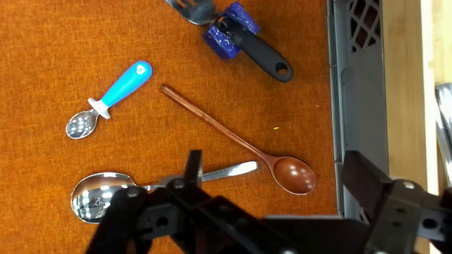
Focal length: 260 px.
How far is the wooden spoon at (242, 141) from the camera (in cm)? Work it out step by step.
Physical size ≈ 23.2 cm
Endpoints: (160, 87), (313, 188)
Apparent size = sqrt((313 - 160)^2 + (188 - 87)^2) = 183 px
Distance = focal length * physical size / apparent size = 260 * 23.2 / 183 = 33.0 cm
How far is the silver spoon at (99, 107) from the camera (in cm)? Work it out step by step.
Physical size ≈ 12.8 cm
Endpoints: (66, 134), (151, 67)
Apparent size = sqrt((151 - 66)^2 + (134 - 67)^2) = 108 px
Distance = focal length * physical size / apparent size = 260 * 12.8 / 108 = 30.8 cm
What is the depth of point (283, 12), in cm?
33.5
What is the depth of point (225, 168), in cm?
33.1
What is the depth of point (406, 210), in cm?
9.2
